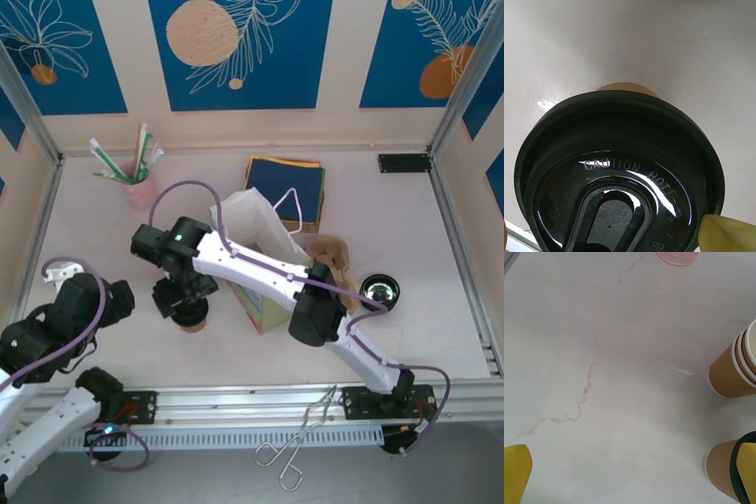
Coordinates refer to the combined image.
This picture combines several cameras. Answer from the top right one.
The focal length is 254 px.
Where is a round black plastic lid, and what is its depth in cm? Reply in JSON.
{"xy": [620, 169], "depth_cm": 8.7}
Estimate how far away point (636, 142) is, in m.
0.083
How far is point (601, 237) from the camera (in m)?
0.100
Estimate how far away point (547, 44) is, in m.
0.174
